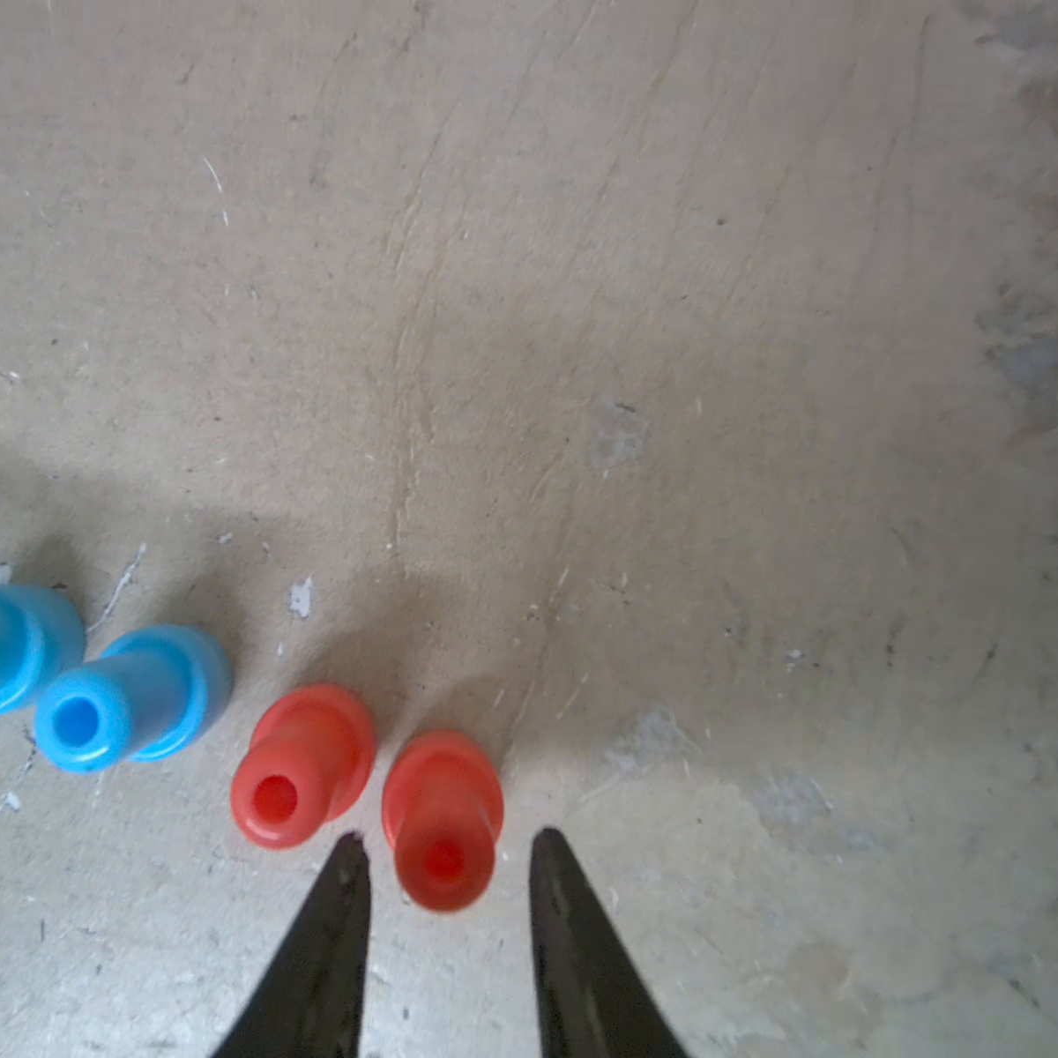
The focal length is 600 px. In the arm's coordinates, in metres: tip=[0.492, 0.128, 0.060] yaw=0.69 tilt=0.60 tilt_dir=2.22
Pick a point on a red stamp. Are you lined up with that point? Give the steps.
Red stamp: pixel (440, 825)
Going straight down, the gripper lands at: (449, 852)
Offset right in the picture ≈ -0.002 m
Offset up in the picture ≈ 0.004 m
Picture right, in the arm's axes = (cos(yaw), sin(yaw)) = (cos(0.69), sin(0.69)) = (0.771, 0.637)
Picture up, in the arm's axes = (-sin(yaw), cos(yaw)) = (-0.637, 0.771)
Move = offset right × picture right + offset up × picture up = -0.002 × (0.771, 0.637) + 0.004 × (-0.637, 0.771) = (-0.004, 0.002) m
Goal = tip + move = (0.492, 0.128) + (-0.004, 0.002) = (0.488, 0.130) m
Length of the move = √((-0.004)² + 0.002²) = 0.004 m
Lined up (within 0.02 m)? 0.004 < 0.02, so yes
